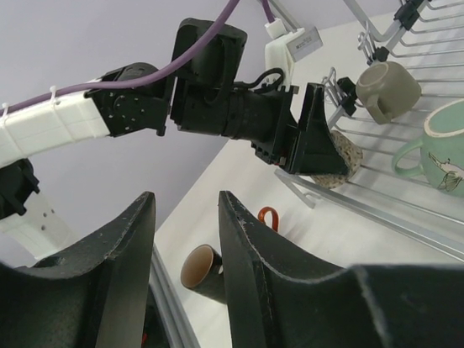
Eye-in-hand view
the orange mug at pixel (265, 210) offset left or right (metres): right: 0.11
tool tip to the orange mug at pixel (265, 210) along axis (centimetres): 16
